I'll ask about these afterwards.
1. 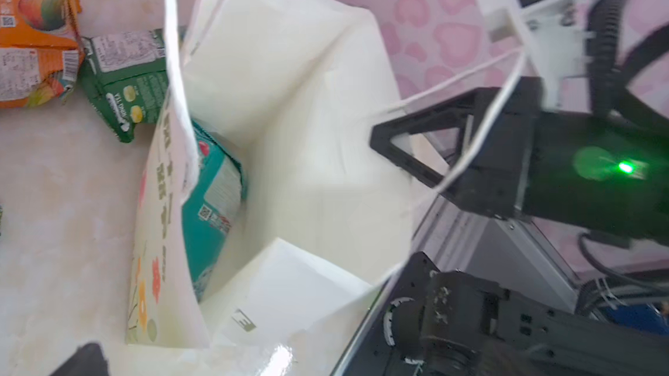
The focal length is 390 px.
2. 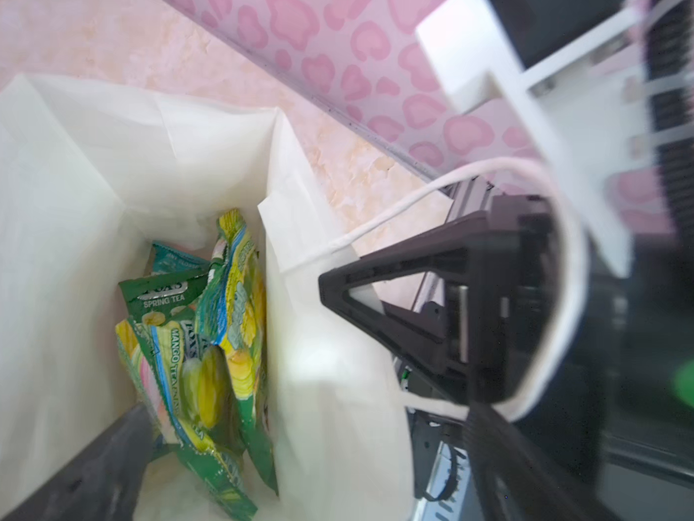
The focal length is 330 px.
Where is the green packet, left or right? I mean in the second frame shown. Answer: left
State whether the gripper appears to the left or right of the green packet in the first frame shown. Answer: right
